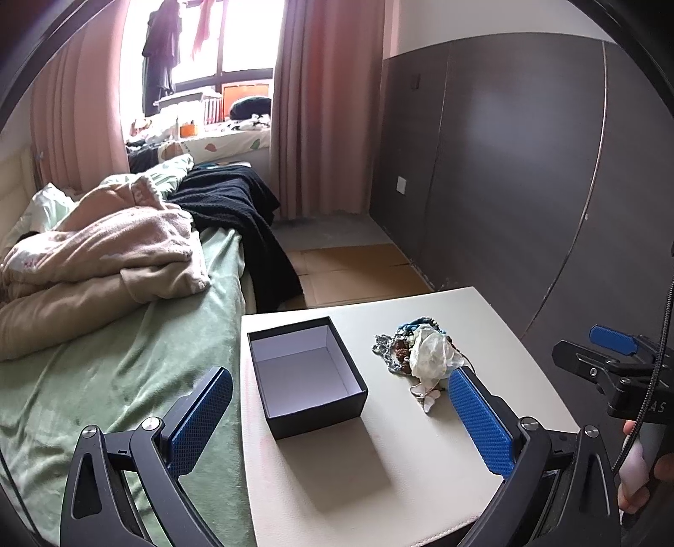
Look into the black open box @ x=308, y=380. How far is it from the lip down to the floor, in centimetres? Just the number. 6
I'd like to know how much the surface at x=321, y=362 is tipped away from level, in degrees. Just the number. 3
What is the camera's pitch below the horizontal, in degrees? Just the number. 35
